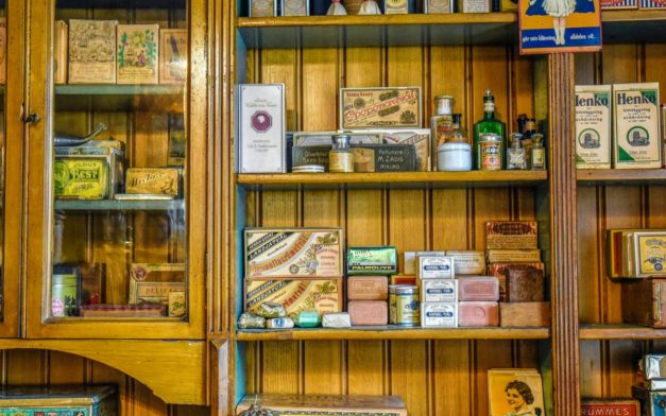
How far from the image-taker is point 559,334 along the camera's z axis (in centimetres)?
237

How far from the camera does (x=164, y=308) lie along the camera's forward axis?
7.60 feet

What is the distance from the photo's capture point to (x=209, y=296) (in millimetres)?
2279

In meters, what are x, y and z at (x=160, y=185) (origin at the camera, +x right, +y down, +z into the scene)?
(-0.49, -0.07, 2.36)

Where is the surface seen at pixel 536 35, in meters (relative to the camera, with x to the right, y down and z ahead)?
(0.57, -0.49, 2.36)

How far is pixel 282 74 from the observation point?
8.80 ft

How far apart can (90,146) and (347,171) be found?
29.6 inches

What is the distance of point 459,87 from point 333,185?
0.52 m

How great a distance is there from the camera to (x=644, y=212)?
2670 mm

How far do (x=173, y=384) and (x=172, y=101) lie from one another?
80cm

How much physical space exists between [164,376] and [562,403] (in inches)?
43.7

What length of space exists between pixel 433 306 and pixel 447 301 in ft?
0.14

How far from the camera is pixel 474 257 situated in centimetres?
259

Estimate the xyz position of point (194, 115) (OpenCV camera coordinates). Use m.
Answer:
(-0.39, -0.26, 2.32)

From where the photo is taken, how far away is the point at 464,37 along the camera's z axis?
2578mm

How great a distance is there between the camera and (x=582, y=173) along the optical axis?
7.82 feet

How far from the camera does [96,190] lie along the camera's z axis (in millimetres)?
2359

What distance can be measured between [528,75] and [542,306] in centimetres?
75
